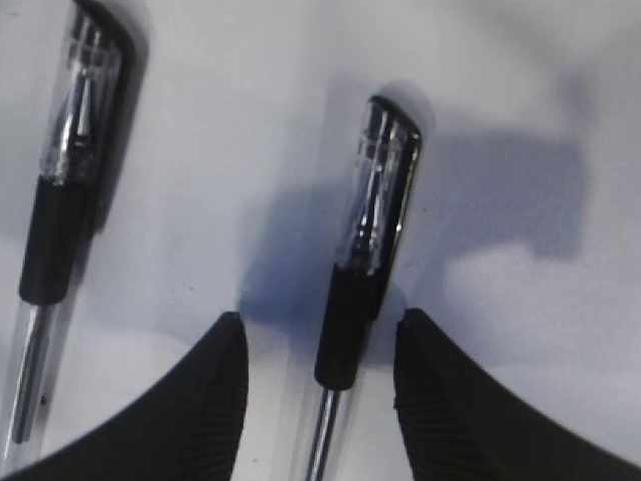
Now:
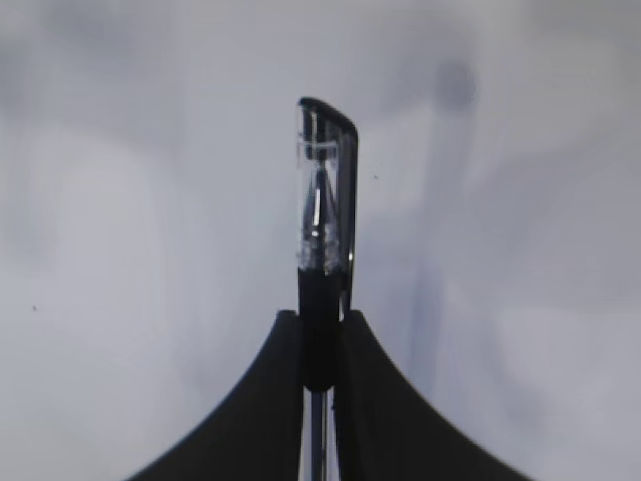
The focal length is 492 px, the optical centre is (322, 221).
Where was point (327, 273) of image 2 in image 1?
moved
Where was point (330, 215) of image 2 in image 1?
moved
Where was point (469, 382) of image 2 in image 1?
out of view
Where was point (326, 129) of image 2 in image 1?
moved
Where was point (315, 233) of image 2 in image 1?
moved
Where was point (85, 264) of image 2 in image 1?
out of view
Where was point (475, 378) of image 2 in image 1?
out of view
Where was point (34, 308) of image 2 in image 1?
out of view
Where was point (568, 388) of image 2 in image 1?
out of view
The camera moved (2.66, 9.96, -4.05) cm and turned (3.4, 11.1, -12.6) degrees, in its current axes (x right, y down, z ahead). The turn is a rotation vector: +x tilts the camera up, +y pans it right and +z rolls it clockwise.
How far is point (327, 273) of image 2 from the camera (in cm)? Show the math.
In image 1: it moved, so can't triangulate
Depth by eye: about 11.3 cm
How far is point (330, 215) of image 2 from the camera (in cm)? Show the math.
In image 1: it moved, so can't triangulate
Depth by eye: about 11.1 cm
